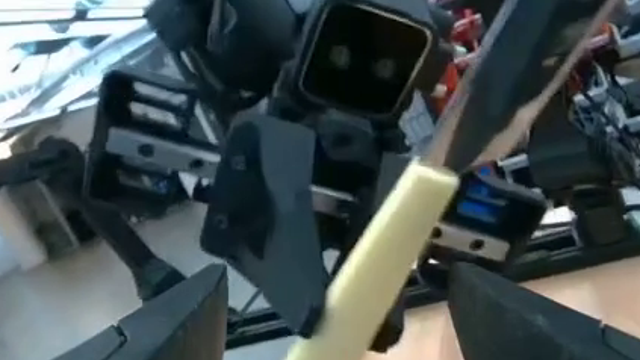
the knife at <409, 251> range from camera	4 in
pixel <291, 24> range from camera	11 in
pixel <451, 224> range from camera	8 in
pixel <379, 179> range from camera	7 in
pixel <471, 336> range from camera	4 in
